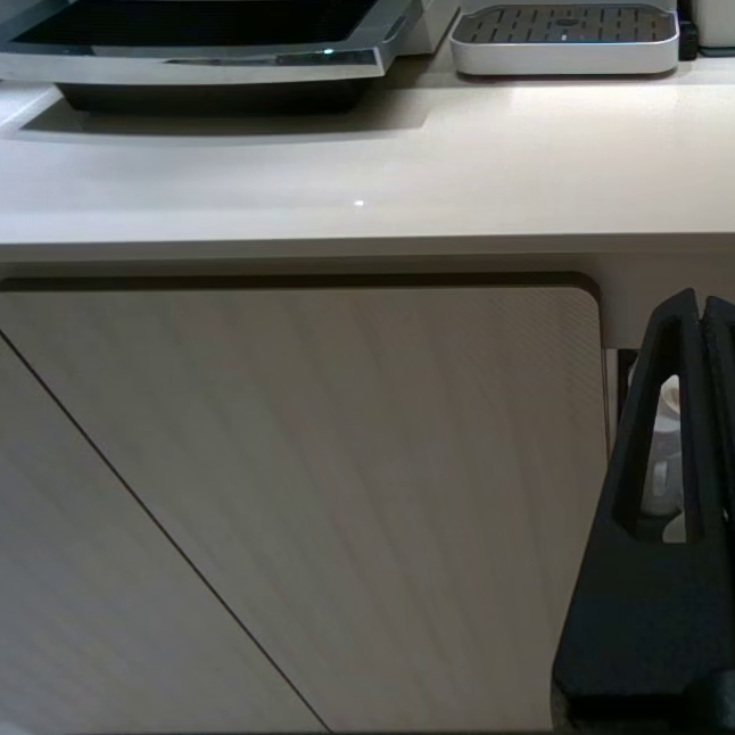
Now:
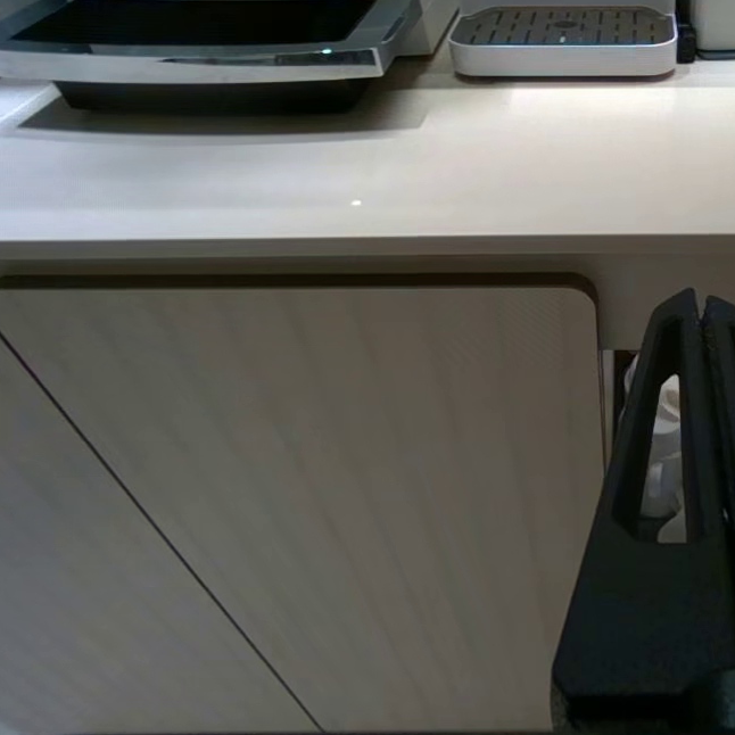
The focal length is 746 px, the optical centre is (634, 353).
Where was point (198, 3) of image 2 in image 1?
[199, 4]
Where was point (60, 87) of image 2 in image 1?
[63, 88]
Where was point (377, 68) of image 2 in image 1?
[378, 68]
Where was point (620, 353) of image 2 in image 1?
[624, 352]
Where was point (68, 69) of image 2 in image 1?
[71, 71]
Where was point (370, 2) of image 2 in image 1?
[371, 2]
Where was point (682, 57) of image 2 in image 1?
[684, 54]
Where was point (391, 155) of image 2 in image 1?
[394, 154]
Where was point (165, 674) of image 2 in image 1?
[172, 674]
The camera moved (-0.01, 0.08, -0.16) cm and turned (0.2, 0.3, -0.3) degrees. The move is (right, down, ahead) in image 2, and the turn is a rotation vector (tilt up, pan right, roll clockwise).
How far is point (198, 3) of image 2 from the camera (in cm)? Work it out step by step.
Same point in image 1: (199, 4)
Lens distortion: small
Corrected for the turn = (199, 4) rotated by (-0.2, -0.3, 0.3) degrees = (196, 4)
Shift in x = 196 − 198 = -2 px, too small to triangulate
Estimated depth ≈ 59.1 cm
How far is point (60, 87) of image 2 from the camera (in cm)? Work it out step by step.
Same point in image 1: (63, 88)
Lens distortion: small
Corrected for the turn = (63, 88) rotated by (-0.2, -0.3, 0.3) degrees = (59, 87)
Shift in x = 59 − 60 = -1 px, too small to triangulate
Estimated depth ≈ 55.7 cm
